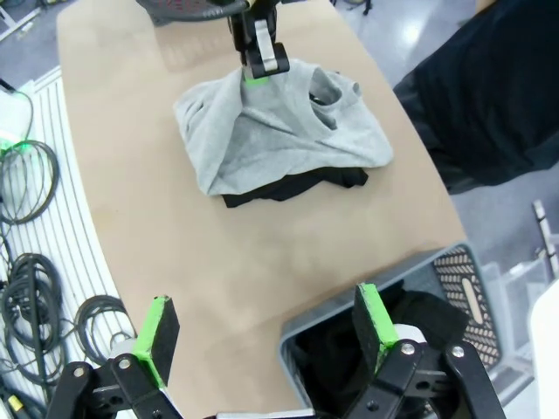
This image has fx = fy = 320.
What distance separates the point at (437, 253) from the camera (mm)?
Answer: Approx. 390 millimeters.
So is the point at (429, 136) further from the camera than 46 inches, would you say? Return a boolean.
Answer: False
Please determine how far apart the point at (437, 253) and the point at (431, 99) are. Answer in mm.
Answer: Approx. 398 millimeters.
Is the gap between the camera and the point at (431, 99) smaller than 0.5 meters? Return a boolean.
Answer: False
